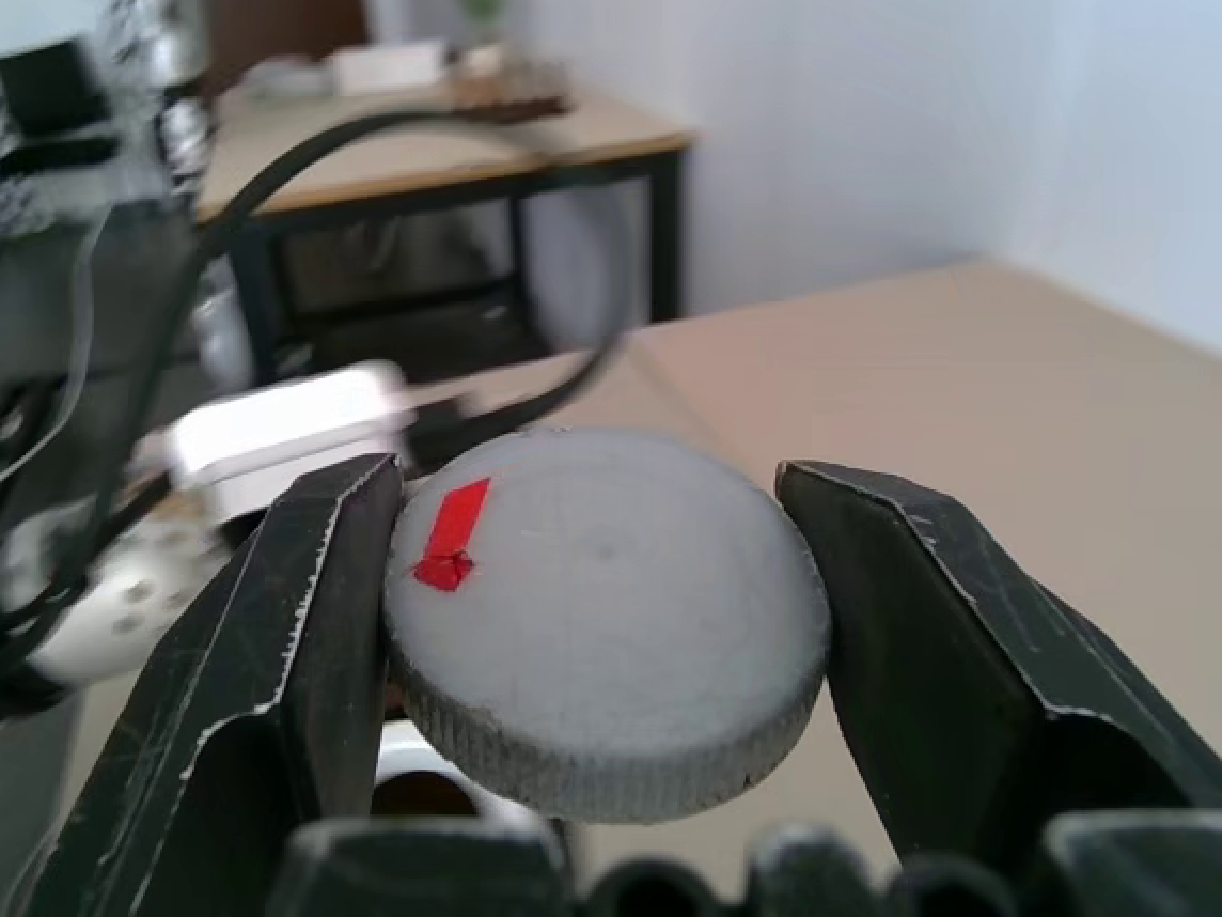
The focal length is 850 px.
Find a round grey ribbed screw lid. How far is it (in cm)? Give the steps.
Location: (620, 659)
Opposite edges: (387, 626), (827, 626)
Span in pixels = 827 - 387 = 440 px
Physical span ≈ 4.3 cm
Distance from the camera = focal length * physical span / span in pixels = 850 * 4.3 / 440 = 8.3 cm
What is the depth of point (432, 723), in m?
0.08
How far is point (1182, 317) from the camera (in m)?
0.66
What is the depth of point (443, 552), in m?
0.09
